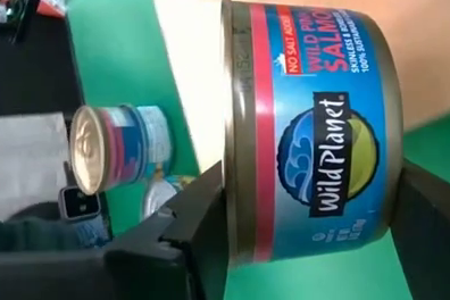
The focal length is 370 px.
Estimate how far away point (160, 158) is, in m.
0.364
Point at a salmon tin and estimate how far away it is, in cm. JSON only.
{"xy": [313, 157], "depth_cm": 8.2}
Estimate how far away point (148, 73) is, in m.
0.442
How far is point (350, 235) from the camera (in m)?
0.094
